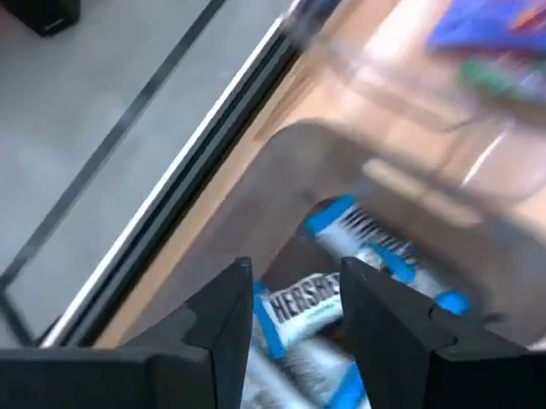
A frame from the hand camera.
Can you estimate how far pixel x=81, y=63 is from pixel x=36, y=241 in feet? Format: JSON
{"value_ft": 2.9}
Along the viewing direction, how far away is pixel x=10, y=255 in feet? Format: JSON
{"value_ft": 5.0}
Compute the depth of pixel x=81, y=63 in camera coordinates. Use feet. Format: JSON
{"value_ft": 5.8}
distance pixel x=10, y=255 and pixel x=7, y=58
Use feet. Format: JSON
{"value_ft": 3.8}
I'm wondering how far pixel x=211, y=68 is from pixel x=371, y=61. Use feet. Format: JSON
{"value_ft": 4.4}
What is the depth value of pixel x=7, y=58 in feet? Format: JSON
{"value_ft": 6.5}
